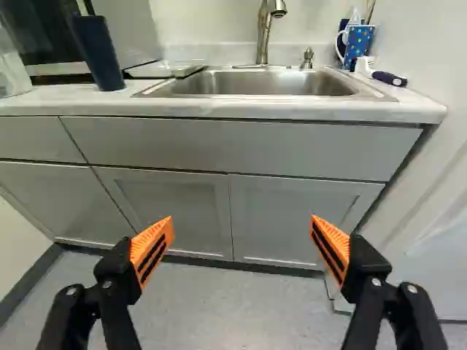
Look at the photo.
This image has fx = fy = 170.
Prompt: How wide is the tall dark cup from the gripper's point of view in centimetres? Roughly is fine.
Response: Approximately 8 cm.

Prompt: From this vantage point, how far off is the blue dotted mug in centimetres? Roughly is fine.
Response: Approximately 58 cm.

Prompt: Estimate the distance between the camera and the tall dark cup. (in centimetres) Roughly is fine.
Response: Approximately 40 cm.

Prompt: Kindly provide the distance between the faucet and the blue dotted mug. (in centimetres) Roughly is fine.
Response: Approximately 32 cm.

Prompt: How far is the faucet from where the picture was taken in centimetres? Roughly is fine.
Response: Approximately 61 cm.

